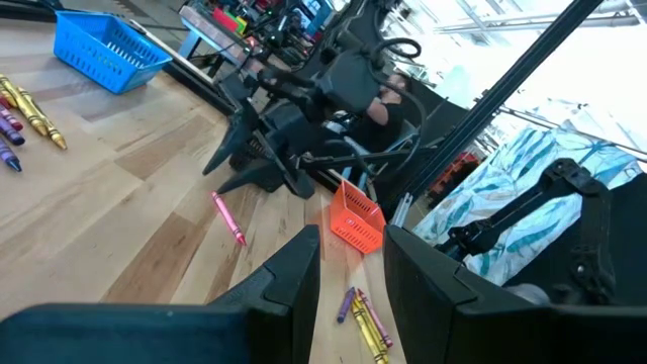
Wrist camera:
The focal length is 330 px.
Along the gripper's forward direction, how far do the fingertips have left to the single pink crayon @ <227, 218>? In m, please. Reply in plain English. -> Depth-wise, along the approach, the single pink crayon @ <227, 218> lies in front of the fingers by 0.28 metres.
How far sideways must you move the gripper to be aligned with the single pink crayon @ <227, 218>? In m, please. Reply in plain English. -> To line the gripper up with the single pink crayon @ <227, 218>, it needs to move 0.14 metres to the left.
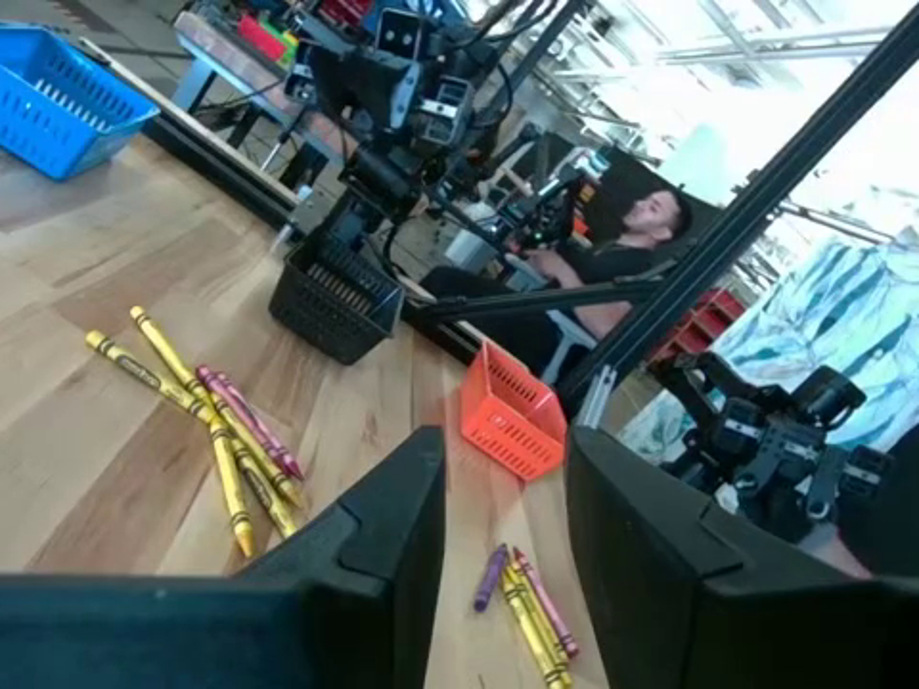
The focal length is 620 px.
Along the gripper's forward direction, how far do the fingertips have left to the central crayons @ <213, 431>? In m, please. Reply in plain English. -> Depth-wise, along the approach, the central crayons @ <213, 431> lies in front of the fingers by 0.23 metres.
How far sideways must you move the gripper to be aligned with the central crayons @ <213, 431>? In m, please. Reply in plain English. -> To line the gripper up with the central crayons @ <213, 431>, it needs to move 0.16 metres to the left.
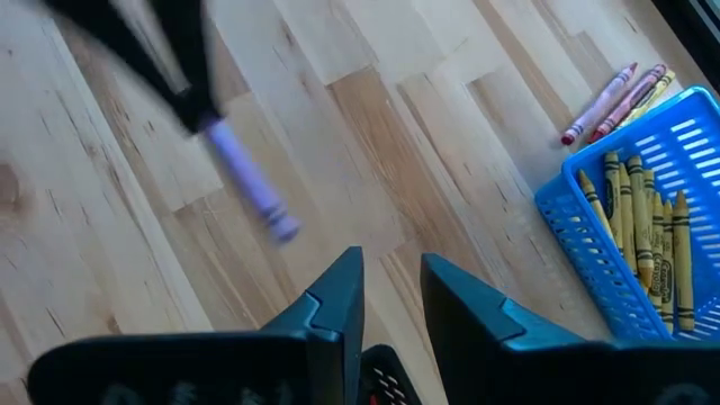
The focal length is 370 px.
Along the gripper's forward direction, how far do the fingertips have left to the blue basket @ <646, 225>? In m, please. Reply in plain English. -> Depth-wise, along the approach, the blue basket @ <646, 225> lies in front of the fingers by 0.13 metres.
How far sideways must you move the gripper to be aligned with the blue basket @ <646, 225>? In m, please. Reply in plain English. -> To line the gripper up with the blue basket @ <646, 225>, it needs to move 0.18 metres to the right.
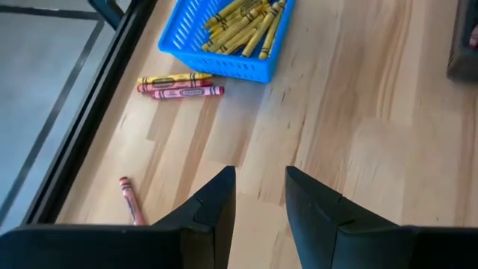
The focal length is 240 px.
Along the gripper's forward direction, how far do the fingertips have left to the red crayon @ <179, 84>? In m, please. Reply in plain English. -> Depth-wise, along the approach, the red crayon @ <179, 84> lies in front of the fingers by 0.18 metres.
How far sideways must you move the gripper to be aligned with the red crayon @ <179, 84>? In m, please. Reply in plain English. -> To line the gripper up with the red crayon @ <179, 84>, it needs to move 0.08 metres to the left.
